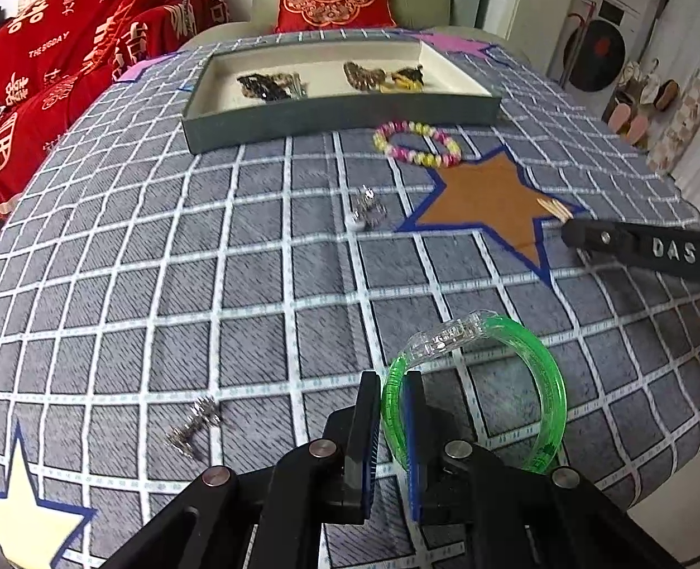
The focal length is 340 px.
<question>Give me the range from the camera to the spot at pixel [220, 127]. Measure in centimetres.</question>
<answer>approximately 24.7 centimetres</answer>
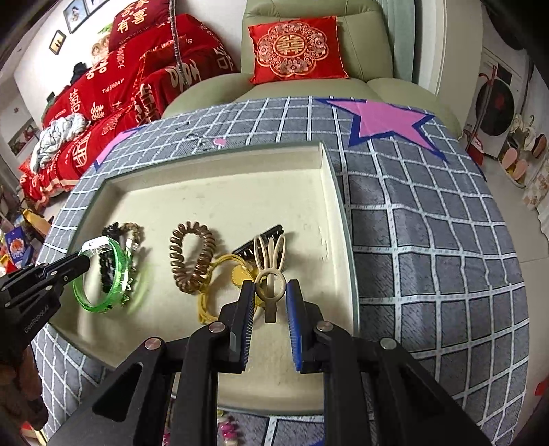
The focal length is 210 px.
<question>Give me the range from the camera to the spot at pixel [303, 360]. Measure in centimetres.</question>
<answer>approximately 6.6 centimetres</answer>
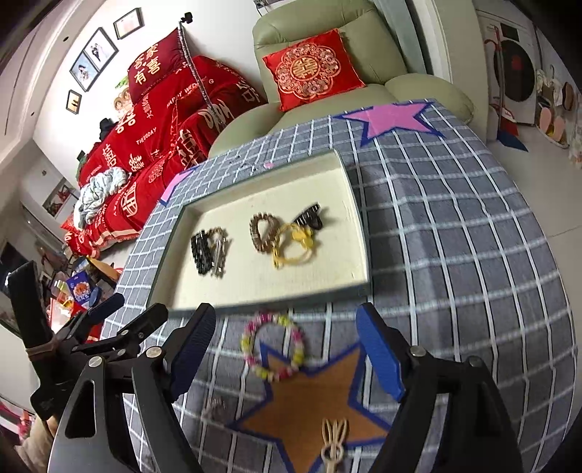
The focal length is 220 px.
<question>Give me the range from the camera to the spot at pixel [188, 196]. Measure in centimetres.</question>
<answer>approximately 48.7 centimetres</answer>
